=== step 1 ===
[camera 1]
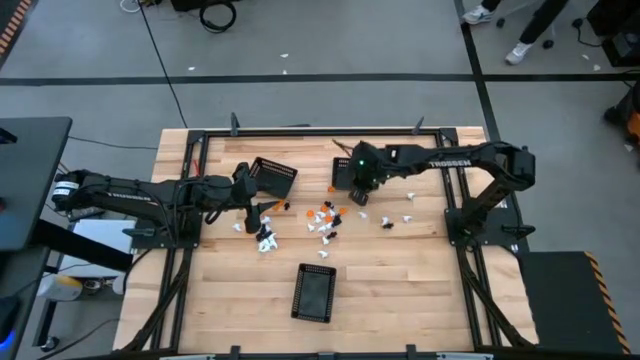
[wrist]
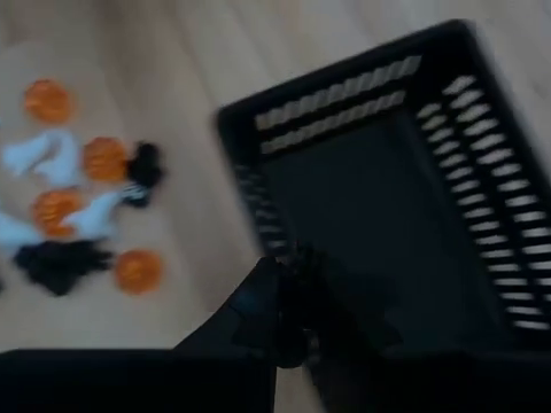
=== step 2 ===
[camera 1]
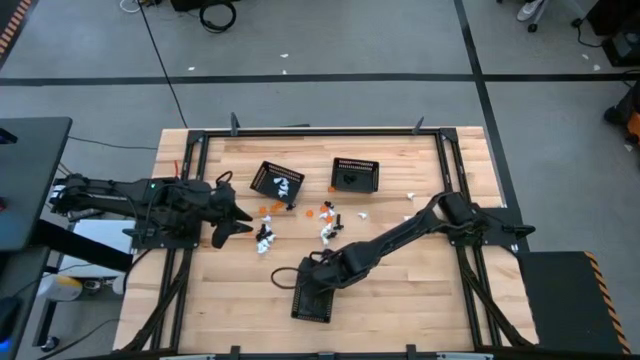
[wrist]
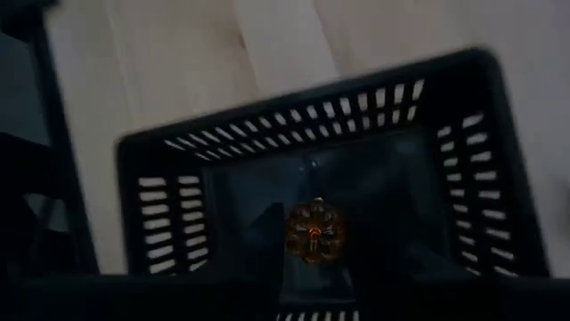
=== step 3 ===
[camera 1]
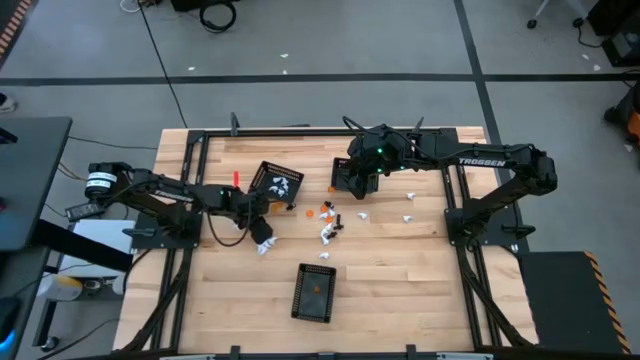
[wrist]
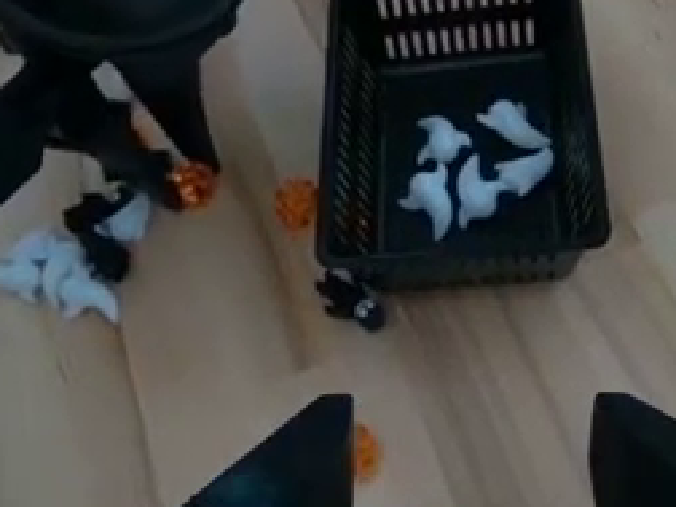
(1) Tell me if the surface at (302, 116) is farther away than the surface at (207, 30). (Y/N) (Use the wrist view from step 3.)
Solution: Y
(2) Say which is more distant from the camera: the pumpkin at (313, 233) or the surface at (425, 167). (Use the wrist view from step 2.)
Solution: surface at (425, 167)
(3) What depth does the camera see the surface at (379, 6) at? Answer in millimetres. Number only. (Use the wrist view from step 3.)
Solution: 401
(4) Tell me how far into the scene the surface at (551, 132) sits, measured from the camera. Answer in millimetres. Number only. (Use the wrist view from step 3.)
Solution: 397
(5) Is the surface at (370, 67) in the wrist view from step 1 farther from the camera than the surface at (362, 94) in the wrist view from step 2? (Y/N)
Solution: Y
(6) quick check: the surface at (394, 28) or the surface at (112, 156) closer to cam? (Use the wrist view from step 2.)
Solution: surface at (394, 28)
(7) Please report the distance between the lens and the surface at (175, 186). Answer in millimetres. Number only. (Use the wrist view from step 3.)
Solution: 420
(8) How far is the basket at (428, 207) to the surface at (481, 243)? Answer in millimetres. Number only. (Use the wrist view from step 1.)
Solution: 30
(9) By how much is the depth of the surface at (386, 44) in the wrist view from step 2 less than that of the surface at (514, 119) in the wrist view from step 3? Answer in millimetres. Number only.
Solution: 251
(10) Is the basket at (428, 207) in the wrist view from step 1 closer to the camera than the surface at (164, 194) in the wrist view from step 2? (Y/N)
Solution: N
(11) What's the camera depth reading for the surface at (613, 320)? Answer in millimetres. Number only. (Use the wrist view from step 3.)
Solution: 357
